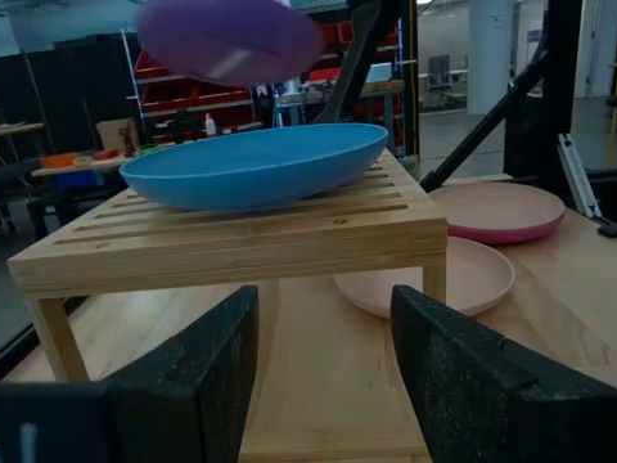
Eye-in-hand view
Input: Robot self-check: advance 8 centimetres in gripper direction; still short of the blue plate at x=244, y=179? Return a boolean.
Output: True
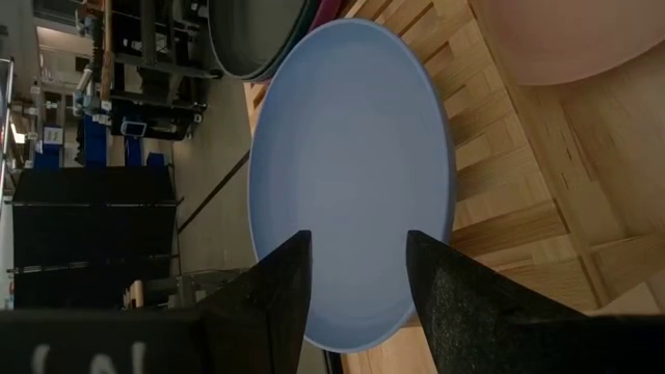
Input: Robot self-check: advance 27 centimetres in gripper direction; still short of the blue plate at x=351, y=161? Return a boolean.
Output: False
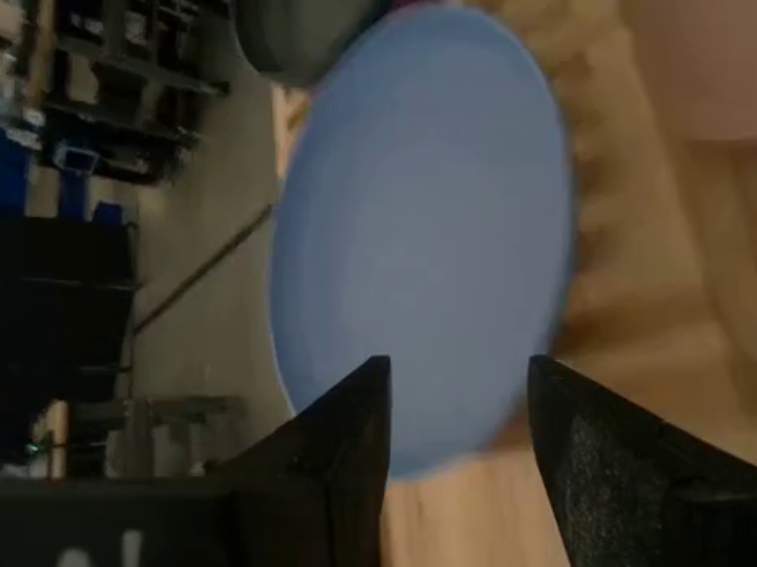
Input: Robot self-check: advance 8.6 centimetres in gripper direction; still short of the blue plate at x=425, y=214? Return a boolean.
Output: True
